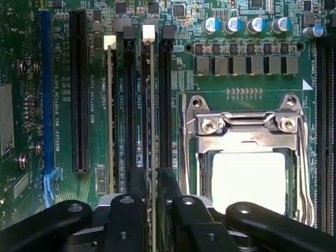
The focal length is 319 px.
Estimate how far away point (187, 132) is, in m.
0.183
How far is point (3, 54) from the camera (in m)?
0.121
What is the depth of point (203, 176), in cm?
18.2
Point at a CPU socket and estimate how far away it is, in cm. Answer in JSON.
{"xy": [250, 153], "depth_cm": 18.1}
